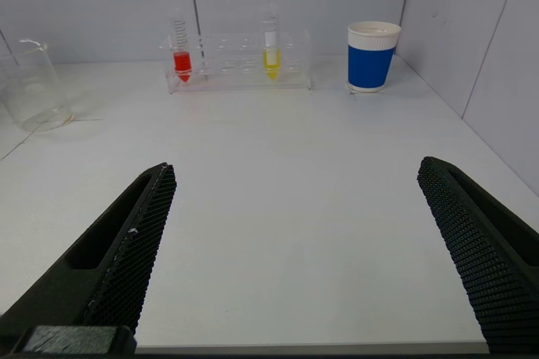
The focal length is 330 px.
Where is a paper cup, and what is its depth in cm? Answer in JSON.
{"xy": [372, 35], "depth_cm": 45.6}
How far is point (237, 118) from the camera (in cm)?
46.3
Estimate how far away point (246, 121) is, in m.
0.454
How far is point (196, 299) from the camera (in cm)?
24.1
